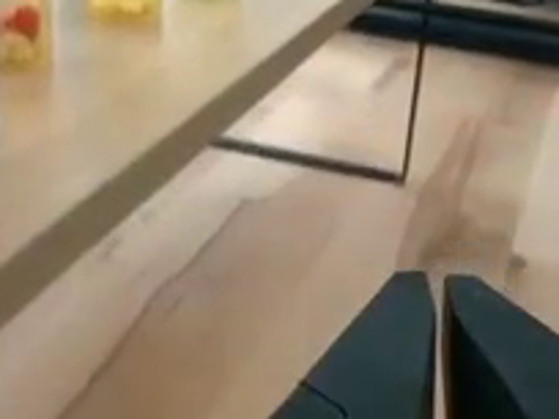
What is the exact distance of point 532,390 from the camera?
0.240 feet

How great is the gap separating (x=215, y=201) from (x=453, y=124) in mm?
202

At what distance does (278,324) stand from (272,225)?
3.54 inches

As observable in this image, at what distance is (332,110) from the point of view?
0.65m

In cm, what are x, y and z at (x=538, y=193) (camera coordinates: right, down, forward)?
(16.6, -1.1, 55.7)

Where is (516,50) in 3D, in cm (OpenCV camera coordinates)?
(21.4, -14.3, 77.6)

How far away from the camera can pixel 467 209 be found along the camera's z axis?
534mm

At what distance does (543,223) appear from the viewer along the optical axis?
1.721ft

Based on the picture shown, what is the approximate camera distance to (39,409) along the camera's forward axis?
37.7cm

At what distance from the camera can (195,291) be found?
451mm

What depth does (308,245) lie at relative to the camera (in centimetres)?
49.2

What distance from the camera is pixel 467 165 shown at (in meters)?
0.58

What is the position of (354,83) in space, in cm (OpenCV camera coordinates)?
(6.0, -10.0, 69.3)

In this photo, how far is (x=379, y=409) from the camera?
7.1 centimetres
